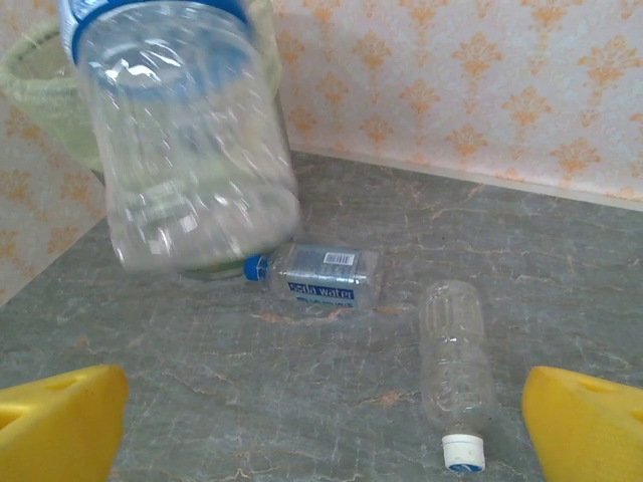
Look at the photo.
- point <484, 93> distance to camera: 52 centimeters
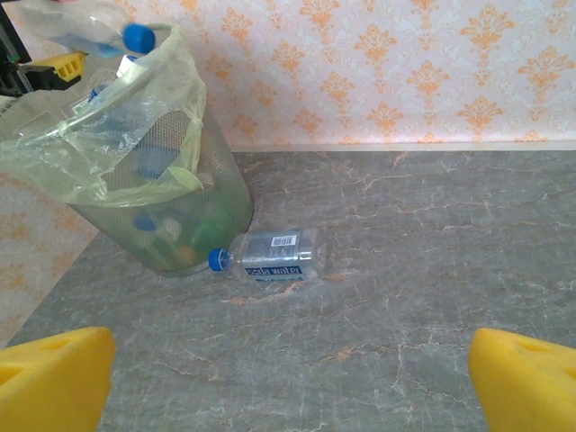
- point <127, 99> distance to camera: 33 centimeters
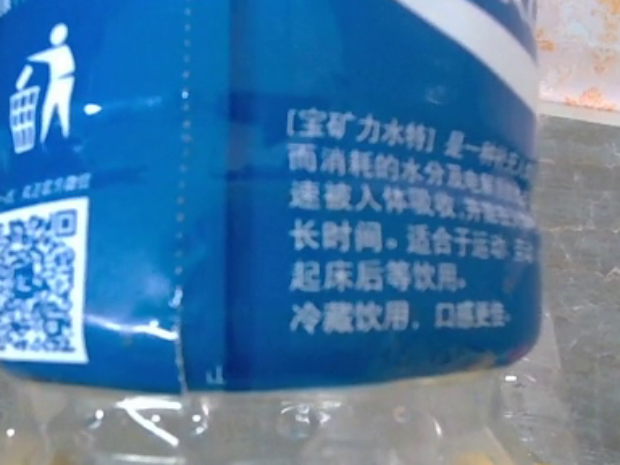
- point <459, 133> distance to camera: 7 centimeters
